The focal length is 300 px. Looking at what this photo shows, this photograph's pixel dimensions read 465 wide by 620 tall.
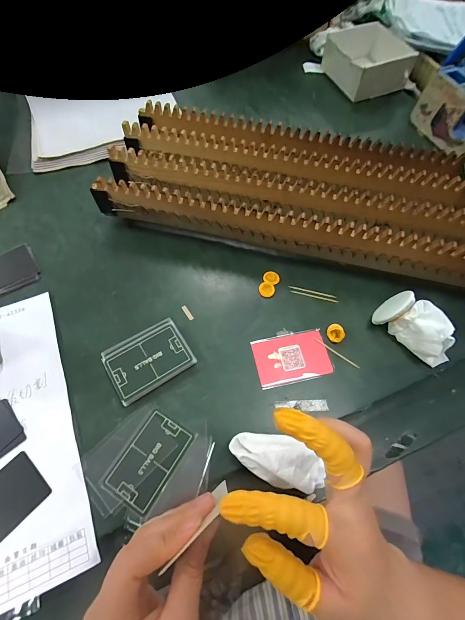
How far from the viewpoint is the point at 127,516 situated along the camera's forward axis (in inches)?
10.84

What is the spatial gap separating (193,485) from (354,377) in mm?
209

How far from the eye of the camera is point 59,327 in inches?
14.06

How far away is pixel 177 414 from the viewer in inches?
12.43

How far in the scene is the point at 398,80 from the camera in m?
0.56

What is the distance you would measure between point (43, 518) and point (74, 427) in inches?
3.13

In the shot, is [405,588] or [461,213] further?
[461,213]

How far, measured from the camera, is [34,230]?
0.42 m

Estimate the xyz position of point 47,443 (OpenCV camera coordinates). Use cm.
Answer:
(-18.8, 13.6, 30.2)

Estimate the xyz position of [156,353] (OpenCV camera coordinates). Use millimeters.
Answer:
(-86, 49, 335)

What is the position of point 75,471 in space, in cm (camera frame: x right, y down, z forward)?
(-15.3, 15.8, 29.0)

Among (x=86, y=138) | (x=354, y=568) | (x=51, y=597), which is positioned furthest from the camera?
(x=86, y=138)

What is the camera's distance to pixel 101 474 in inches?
11.42

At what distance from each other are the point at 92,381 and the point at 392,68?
2.374 ft

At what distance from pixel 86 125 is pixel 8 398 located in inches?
18.35

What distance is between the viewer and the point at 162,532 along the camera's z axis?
0.583ft

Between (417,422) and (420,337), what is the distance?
0.10 metres

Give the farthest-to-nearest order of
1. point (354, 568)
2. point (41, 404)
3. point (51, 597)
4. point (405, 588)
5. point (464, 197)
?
1. point (464, 197)
2. point (41, 404)
3. point (51, 597)
4. point (405, 588)
5. point (354, 568)

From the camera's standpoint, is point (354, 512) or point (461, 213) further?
point (461, 213)

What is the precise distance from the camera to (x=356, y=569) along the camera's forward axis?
174 mm

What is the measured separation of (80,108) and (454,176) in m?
0.61

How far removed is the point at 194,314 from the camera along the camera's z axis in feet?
1.22

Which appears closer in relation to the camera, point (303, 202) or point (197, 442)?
point (197, 442)
